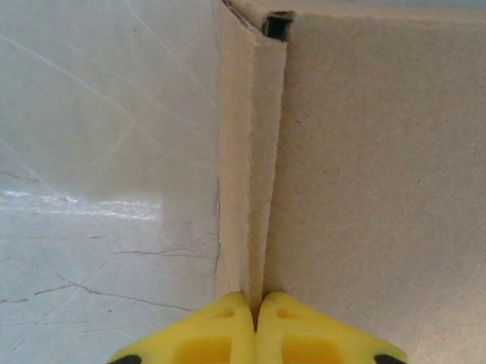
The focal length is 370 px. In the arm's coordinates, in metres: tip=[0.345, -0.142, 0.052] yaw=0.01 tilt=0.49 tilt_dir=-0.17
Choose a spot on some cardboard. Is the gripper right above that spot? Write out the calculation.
Cardboard: pixel (414, 192)
Spot straight below the gripper: (218, 256)
Error right in the picture ≈ 0.039 m
Error up in the picture ≈ 0.029 m
Picture right, in the arm's axes = (cos(yaw), sin(yaw)) = (cos(0.01), sin(0.01)) = (1.000, 0.010)
Picture up, in the arm's axes = (-sin(yaw), cos(yaw)) = (-0.010, 1.000)
Move = error right × picture right + error up × picture up = 0.039 × (1.000, 0.010) + 0.029 × (-0.010, 1.000) = (0.039, 0.029) m
Goal = tip + move = (0.345, -0.142) + (0.039, 0.029) = (0.384, -0.113) m
Distance to move = √(0.039² + 0.029²) = 0.049 m
Lined up (within 0.02 m)? 0.049 ≥ 0.02, so no
